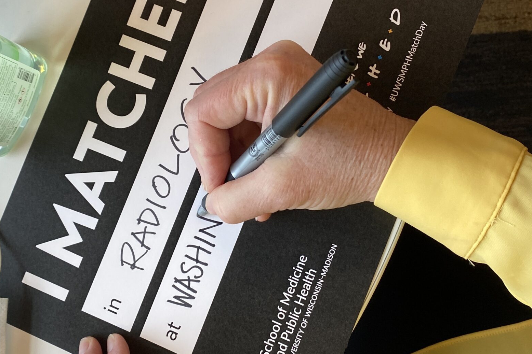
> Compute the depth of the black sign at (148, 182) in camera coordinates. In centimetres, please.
Approx. 46.1 cm
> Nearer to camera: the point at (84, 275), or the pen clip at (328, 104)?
The pen clip at (328, 104)
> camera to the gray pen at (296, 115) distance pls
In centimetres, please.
Approx. 36.4 cm
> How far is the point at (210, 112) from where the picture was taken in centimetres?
Approx. 42.4 cm
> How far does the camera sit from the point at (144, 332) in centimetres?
Approx. 45.6 cm
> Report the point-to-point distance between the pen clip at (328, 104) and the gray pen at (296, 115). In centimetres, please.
Approx. 1.9 cm
